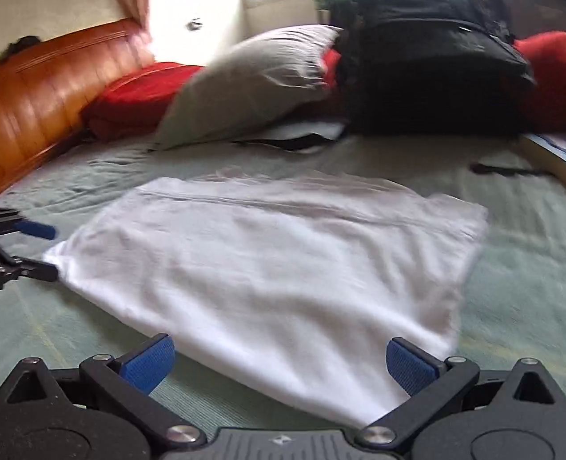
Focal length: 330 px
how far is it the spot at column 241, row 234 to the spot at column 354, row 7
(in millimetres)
That's roughly 504 mm.
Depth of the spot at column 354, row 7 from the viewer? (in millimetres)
Its depth is about 515 mm.
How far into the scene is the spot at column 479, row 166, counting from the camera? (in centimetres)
Roughly 37.9 cm from the viewpoint.
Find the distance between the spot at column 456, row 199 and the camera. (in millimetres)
That's 308 mm.
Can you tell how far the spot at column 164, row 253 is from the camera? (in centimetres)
I'd estimate 31.9 cm.
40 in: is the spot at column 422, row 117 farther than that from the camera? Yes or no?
no
